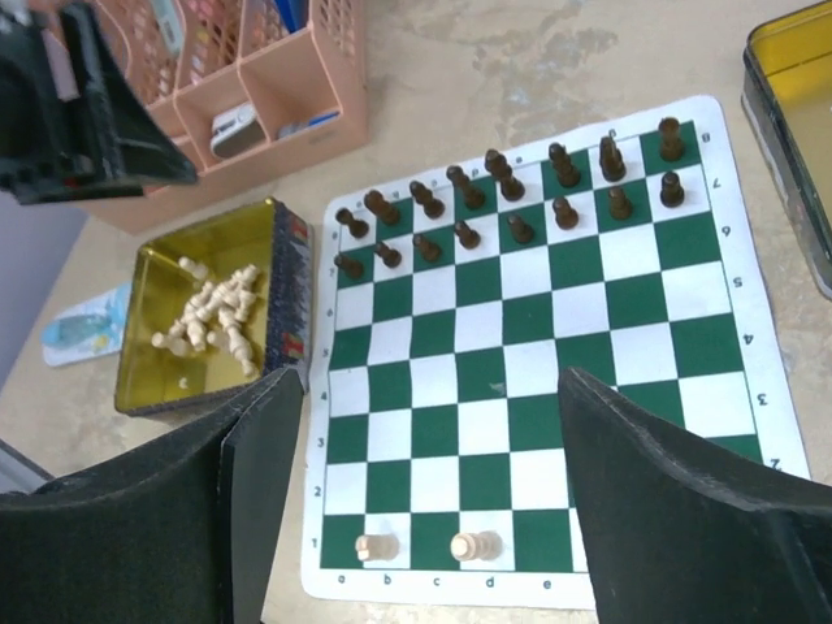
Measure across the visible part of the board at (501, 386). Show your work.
Real size ≈ 33.4 cm
Edge pixels: (309, 433), (772, 321)
Apparent size = √((772 − 309)² + (433 − 321)²) = 476 px
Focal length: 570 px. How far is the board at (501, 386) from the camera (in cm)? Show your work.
Depth = focal length × real size ÷ apparent size = 570 × 33.4 ÷ 476 = 40.0 cm
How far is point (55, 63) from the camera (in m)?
0.31
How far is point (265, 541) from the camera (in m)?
0.12
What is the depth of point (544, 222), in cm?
42.2
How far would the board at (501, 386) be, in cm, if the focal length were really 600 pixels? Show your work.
Depth = focal length × real size ÷ apparent size = 600 × 33.4 ÷ 476 = 42.1 cm
